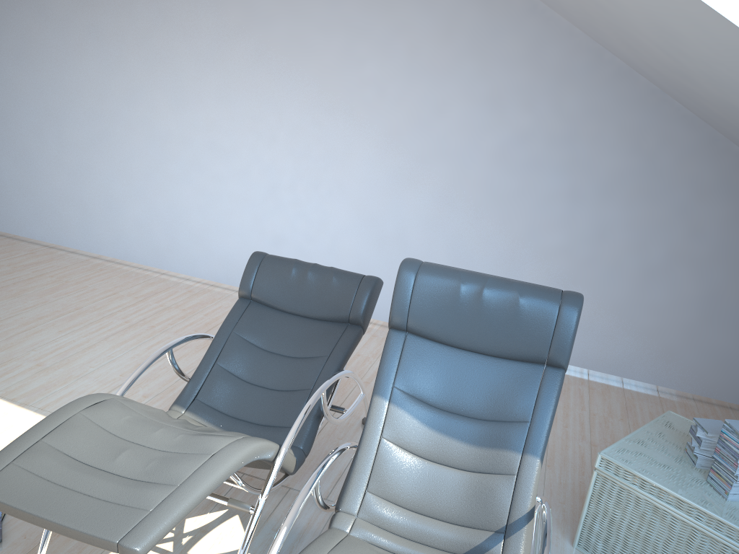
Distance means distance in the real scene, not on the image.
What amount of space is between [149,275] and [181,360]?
174 centimetres

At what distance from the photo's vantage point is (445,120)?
15.5 feet

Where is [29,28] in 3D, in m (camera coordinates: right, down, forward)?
(-2.98, -2.17, 5.60)

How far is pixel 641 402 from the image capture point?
4.53m

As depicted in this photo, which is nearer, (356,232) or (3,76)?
(356,232)

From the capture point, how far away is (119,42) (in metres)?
5.37

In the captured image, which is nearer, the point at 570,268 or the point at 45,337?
the point at 45,337

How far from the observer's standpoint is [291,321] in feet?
11.0

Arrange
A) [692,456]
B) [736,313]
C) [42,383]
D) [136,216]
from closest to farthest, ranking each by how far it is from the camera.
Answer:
[692,456]
[42,383]
[736,313]
[136,216]

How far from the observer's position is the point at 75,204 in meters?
5.93

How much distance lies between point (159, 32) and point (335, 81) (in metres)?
1.57

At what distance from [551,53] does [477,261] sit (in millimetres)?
1568

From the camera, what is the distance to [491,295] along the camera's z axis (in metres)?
2.50

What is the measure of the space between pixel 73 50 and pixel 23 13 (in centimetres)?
58

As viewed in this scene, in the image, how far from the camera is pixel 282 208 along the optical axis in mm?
5301

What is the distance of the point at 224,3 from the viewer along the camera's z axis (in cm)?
500

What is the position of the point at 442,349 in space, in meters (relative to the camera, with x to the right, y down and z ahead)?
(0.29, 0.29, 2.58)

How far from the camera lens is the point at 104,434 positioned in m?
2.17

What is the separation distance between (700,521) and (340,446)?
146 cm

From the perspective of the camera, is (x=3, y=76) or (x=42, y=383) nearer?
(x=42, y=383)

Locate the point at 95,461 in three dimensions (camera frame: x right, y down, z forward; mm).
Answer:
(-875, 589, 2045)

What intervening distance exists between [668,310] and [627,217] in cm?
74

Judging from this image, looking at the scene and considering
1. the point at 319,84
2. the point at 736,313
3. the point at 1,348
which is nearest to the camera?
the point at 1,348
